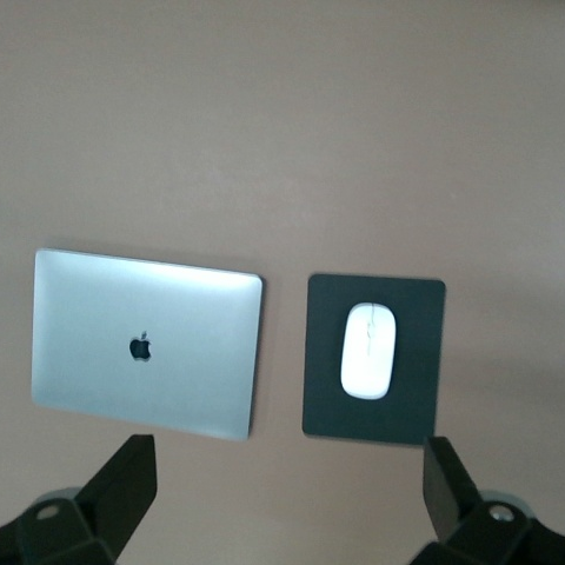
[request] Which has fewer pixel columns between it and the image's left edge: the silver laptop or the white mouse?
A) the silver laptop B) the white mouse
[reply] A
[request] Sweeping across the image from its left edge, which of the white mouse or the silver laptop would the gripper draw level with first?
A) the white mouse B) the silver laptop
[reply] B
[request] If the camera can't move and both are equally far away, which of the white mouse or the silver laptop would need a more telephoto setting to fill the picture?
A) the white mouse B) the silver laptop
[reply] A
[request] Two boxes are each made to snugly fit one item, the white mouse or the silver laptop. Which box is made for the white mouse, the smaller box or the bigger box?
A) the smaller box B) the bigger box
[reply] A
